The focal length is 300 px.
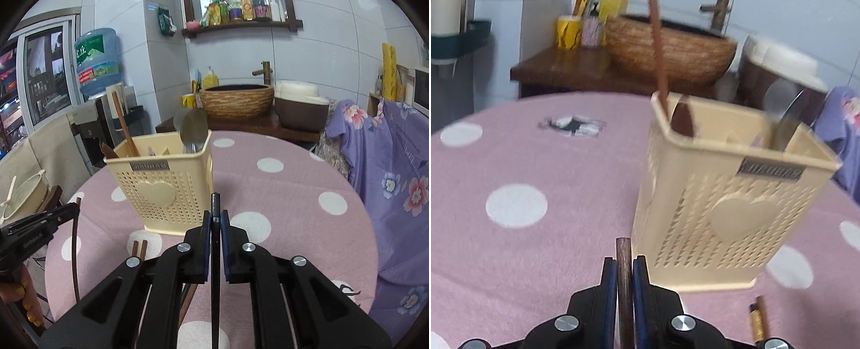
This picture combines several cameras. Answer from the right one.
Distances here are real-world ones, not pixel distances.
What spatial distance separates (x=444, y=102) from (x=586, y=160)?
1.820 feet

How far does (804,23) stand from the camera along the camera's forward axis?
0.938 meters

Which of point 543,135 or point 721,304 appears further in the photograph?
point 543,135

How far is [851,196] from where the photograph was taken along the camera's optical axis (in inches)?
26.78

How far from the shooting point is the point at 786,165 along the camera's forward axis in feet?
0.595

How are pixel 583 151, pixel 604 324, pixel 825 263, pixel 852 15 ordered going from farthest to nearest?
pixel 852 15 > pixel 583 151 > pixel 825 263 > pixel 604 324

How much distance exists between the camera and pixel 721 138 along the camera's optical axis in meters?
0.241

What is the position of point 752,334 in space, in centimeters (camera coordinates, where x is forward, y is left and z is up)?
(23.1, -10.0, -14.3)

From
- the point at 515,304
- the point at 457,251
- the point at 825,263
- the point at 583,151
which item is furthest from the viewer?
the point at 583,151

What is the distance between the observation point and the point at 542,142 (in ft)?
1.365

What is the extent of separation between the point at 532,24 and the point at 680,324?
34.75 inches

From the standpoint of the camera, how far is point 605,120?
1.672 ft

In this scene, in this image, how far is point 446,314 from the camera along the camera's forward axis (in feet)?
0.603

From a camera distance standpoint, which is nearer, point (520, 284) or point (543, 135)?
point (520, 284)

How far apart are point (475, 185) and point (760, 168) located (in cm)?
30.6

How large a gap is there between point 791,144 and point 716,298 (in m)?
0.157

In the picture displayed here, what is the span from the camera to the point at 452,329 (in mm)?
176

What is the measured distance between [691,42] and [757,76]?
176 millimetres

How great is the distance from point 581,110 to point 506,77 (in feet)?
1.338

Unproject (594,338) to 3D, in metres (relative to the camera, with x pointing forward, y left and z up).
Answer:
(0.068, 0.013, -0.042)

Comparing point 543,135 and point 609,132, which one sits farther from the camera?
point 609,132

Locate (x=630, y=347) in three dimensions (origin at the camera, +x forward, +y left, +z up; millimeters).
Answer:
(105, 5, -69)

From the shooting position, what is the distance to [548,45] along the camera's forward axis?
2.932ft
